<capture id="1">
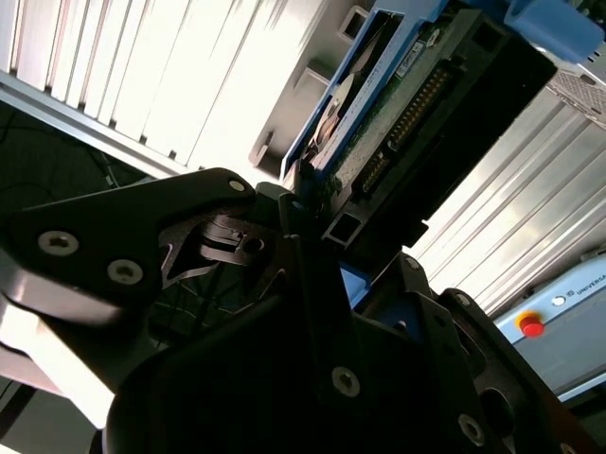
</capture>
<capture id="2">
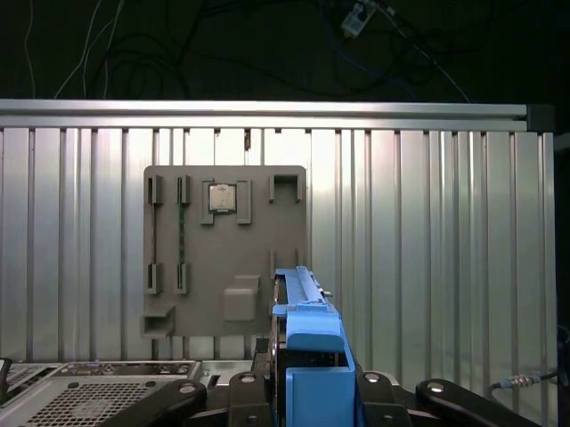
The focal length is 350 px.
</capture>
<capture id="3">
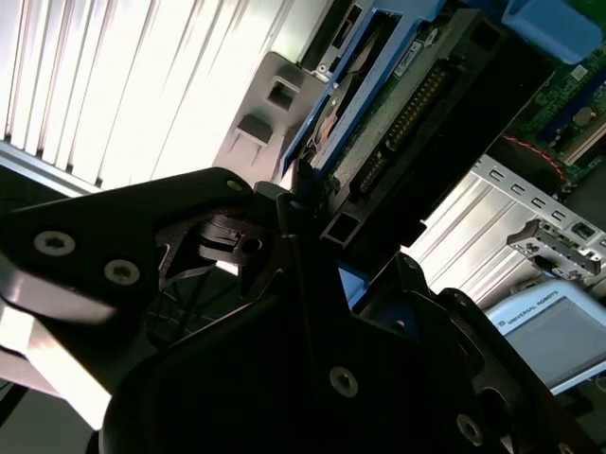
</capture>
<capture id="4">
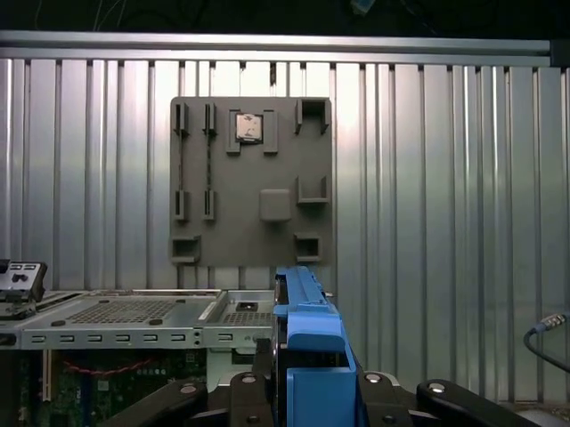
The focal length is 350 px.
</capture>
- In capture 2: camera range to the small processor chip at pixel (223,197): 44.4 cm.
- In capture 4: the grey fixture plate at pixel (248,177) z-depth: 45.2 cm.
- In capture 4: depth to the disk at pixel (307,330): 11.4 cm.
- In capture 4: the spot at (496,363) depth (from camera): 46.8 cm.
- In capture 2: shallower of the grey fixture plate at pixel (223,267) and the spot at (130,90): The grey fixture plate at pixel (223,267).
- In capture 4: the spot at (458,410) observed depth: 9.6 cm.
